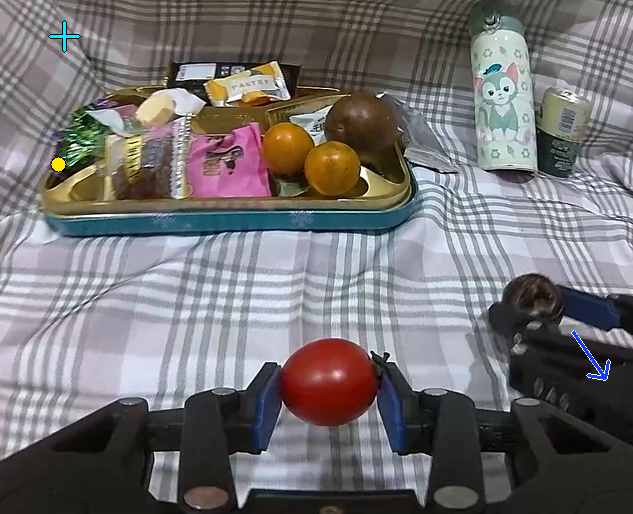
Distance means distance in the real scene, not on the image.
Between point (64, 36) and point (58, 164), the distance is 173 millimetres.
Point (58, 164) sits 299 millimetres from the camera.
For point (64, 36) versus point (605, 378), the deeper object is point (64, 36).
